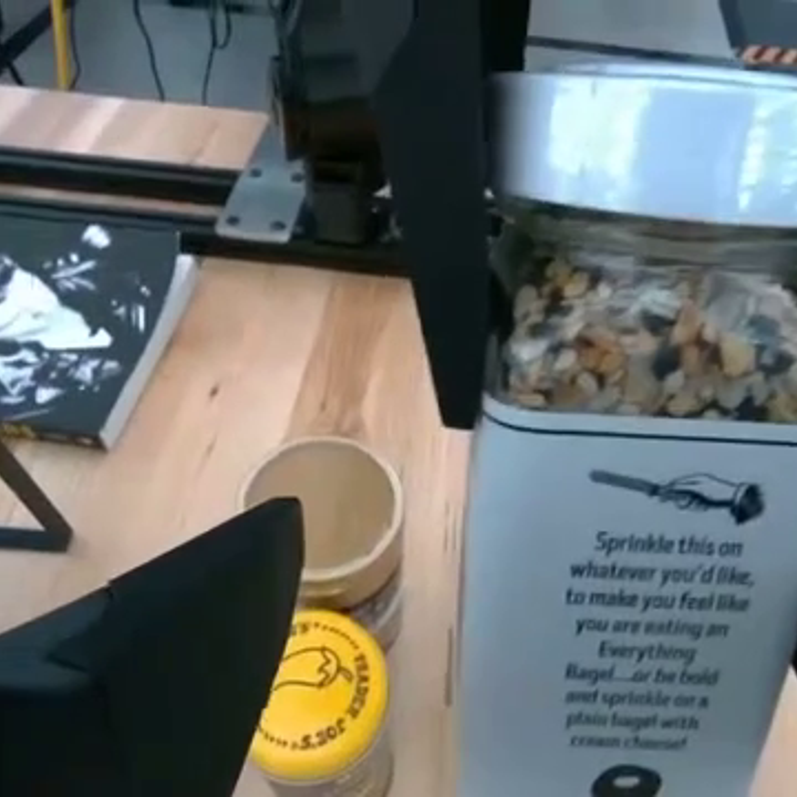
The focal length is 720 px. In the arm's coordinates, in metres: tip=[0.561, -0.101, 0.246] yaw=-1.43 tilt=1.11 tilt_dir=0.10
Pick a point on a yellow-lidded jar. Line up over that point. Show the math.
Yellow-lidded jar: at (313, 694)
Going straight down, the gripper lands at: (528, 531)
Error right in the image: about -0.044 m
Error up in the image: about 0.021 m, ignoring height (the point only appears below the landing spot because of the viewpoint)
Image right, in the arm's axes = (cos(yaw), sin(yaw)) = (cos(-1.43), sin(-1.43)) = (0.140, -0.990)
Image up, in the arm's axes = (-sin(yaw), cos(yaw)) = (0.990, 0.140)
Move = error right * image right + error up * image up = -0.044 * (0.140, -0.990) + 0.021 * (0.990, 0.140) = (0.015, 0.046) m
New position = tip + move = (0.561, -0.101) + (0.015, 0.046) = (0.576, -0.055) m
Distance to move = sqrt(0.015^2 + 0.046^2) = 0.048 m
Already lined up (within 0.02 m)? 0.048 >= 0.02, so no
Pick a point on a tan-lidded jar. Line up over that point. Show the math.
Tan-lidded jar: at (330, 512)
Going straight down, the gripper lands at: (528, 531)
Error right in the image: about -0.047 m
Error up in the image: about 0.083 m
Image right, in the arm's axes = (cos(yaw), sin(yaw)) = (cos(-1.43), sin(-1.43)) = (0.140, -0.990)
Image up, in the arm's axes = (-sin(yaw), cos(yaw)) = (0.990, 0.140)
Move = error right * image right + error up * image up = -0.047 * (0.140, -0.990) + 0.083 * (0.990, 0.140) = (0.076, 0.058) m
New position = tip + move = (0.561, -0.101) + (0.076, 0.058) = (0.637, -0.043) m
Distance to move = sqrt(0.076^2 + 0.058^2) = 0.096 m
Already lined up (within 0.02 m)? 0.096 >= 0.02, so no
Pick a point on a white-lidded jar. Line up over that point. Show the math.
White-lidded jar: at (689, 421)
Going straight down, the gripper lands at: (528, 531)
Error right in the image: about 0.009 m
Error up in the image: about -0.012 m, ignoring height (the point only appears above the landing spot because of the viewpoint)
Image right, in the arm's axes = (cos(yaw), sin(yaw)) = (cos(-1.43), sin(-1.43)) = (0.140, -0.990)
Image up, in the arm's axes = (-sin(yaw), cos(yaw)) = (0.990, 0.140)
Move = error right * image right + error up * image up = 0.009 * (0.140, -0.990) + (-0.012) * (0.990, 0.140) = (-0.011, -0.011) m
New position = tip + move = (0.561, -0.101) + (-0.011, -0.011) = (0.550, -0.112) m
Distance to move = sqrt((-0.011)^2 + (-0.011)^2) = 0.016 m
Already lined up (within 0.02 m)? 0.016 < 0.02, so yes
